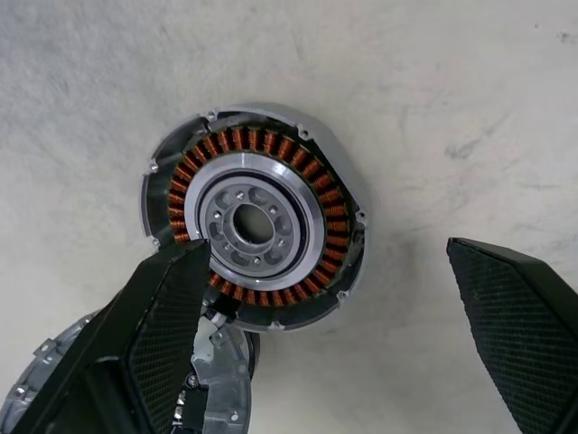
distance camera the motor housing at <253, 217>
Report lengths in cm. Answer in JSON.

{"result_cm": 13.3}

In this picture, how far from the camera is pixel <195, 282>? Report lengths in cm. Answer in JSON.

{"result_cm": 9.0}

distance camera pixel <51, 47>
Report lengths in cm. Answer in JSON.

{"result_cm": 14.5}

